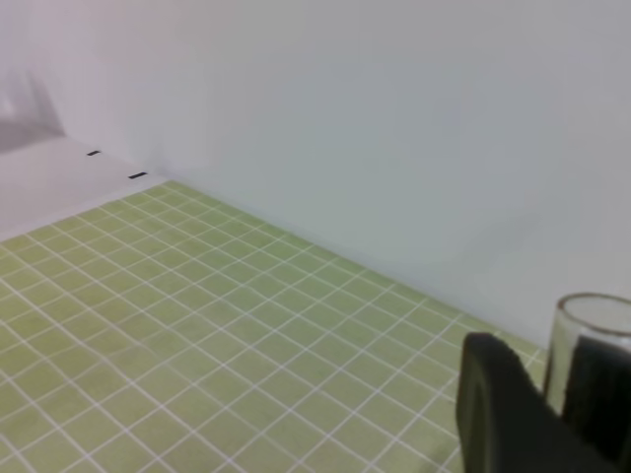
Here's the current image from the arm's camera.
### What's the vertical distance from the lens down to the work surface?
416 millimetres

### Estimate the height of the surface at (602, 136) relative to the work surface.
241 millimetres

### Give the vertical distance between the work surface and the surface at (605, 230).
152 millimetres

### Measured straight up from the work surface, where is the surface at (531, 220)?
138 millimetres

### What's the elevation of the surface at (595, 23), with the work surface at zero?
336 millimetres

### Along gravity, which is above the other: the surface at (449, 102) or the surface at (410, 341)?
The surface at (449, 102)

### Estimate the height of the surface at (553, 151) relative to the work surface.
216 millimetres

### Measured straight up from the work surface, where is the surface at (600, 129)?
247 millimetres

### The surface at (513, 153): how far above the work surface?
203 millimetres

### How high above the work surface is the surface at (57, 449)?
0 millimetres

